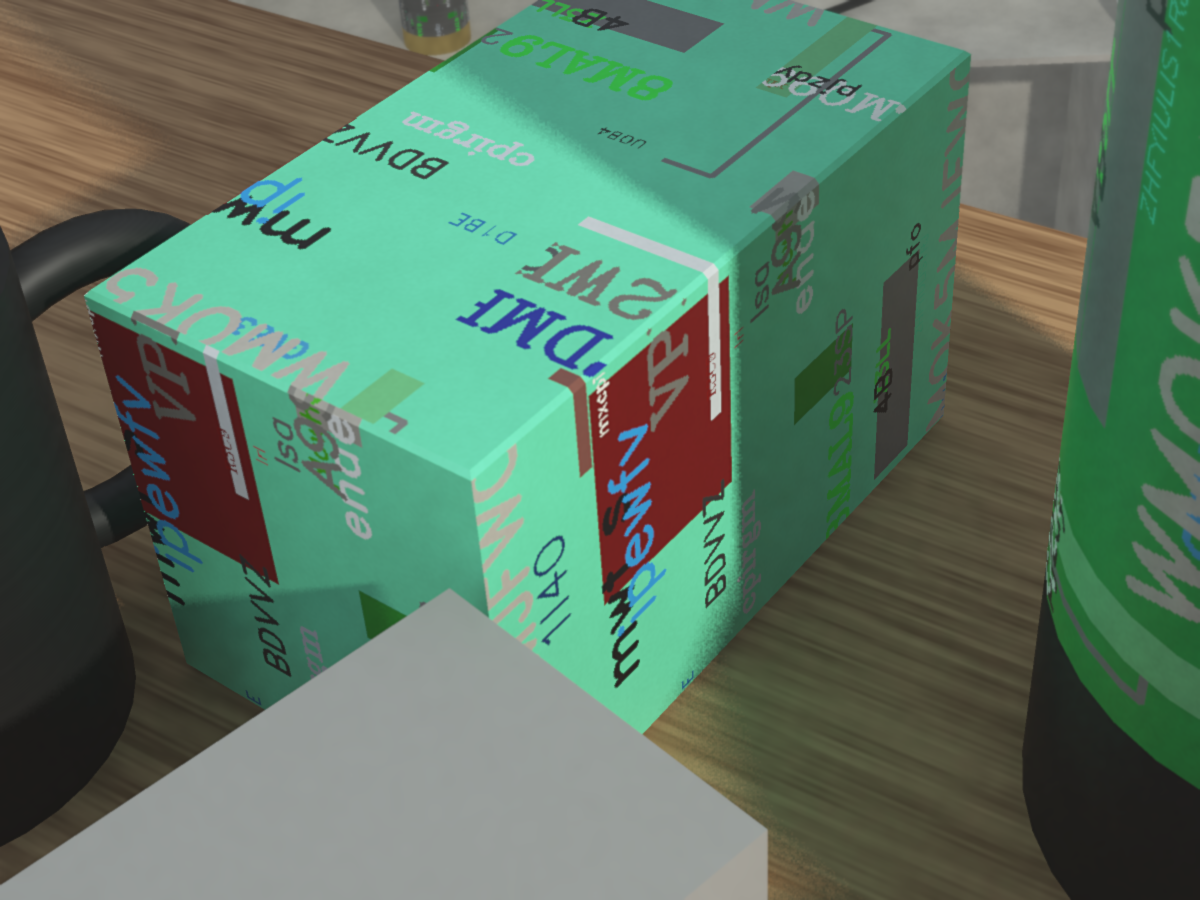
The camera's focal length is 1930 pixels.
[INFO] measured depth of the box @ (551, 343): 25.2 cm
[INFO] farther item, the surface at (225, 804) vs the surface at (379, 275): The surface at (379, 275)
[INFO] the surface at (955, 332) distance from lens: 37.3 cm
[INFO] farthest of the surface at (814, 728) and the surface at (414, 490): The surface at (814, 728)
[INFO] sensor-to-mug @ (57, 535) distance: 27.7 cm
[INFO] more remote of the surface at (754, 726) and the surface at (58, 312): The surface at (58, 312)
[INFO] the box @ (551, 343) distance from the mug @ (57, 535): 8.0 cm
